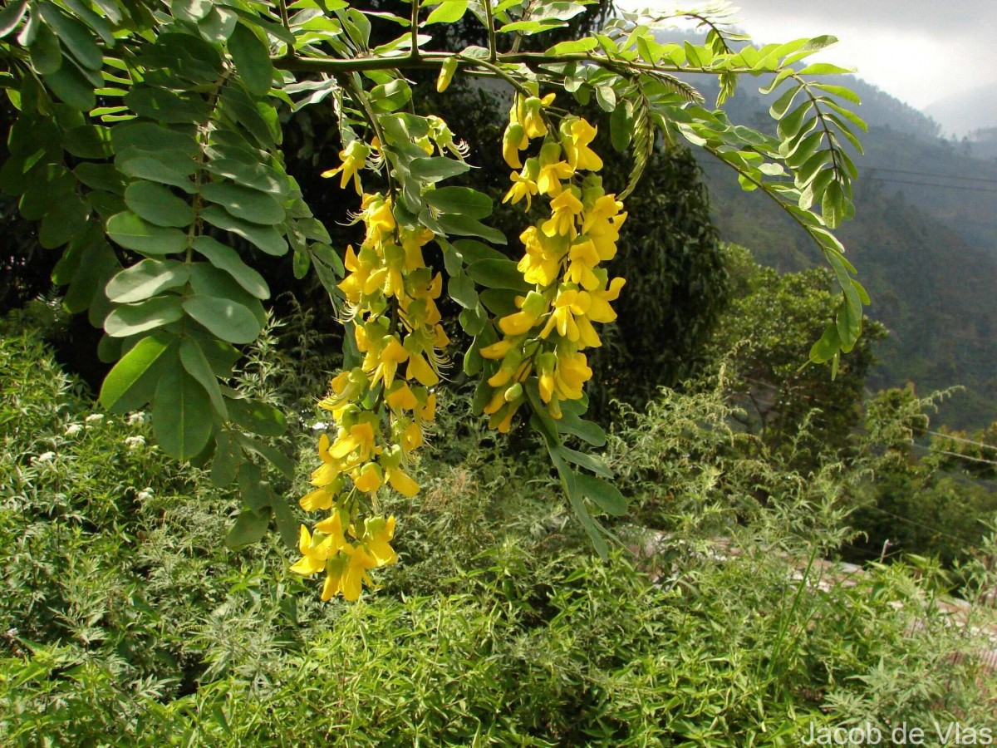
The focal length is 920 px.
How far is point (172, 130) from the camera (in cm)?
36.3
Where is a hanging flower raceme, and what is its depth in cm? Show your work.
Location: (375, 402)
Opposite edges: (343, 593), (447, 130)
Apparent size = sqrt((447 - 343)**2 + (593 - 130)**2) = 475 px
Physical size ~ 19.8 cm
Depth = focal length * physical size / apparent size = 920 * 19.8 / 475 = 38.3 cm
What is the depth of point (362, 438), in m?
0.38
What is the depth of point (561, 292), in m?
0.34
